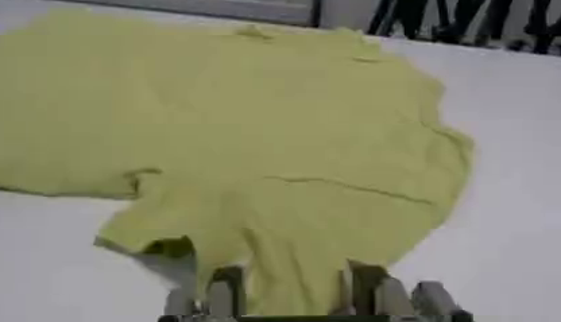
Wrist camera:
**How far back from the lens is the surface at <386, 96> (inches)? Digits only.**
15.7

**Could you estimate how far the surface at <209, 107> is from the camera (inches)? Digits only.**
14.0

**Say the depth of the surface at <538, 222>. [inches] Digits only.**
10.4

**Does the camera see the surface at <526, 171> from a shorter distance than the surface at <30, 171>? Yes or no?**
no

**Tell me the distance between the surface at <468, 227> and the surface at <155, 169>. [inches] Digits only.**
7.5

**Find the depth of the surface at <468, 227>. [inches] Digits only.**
10.0

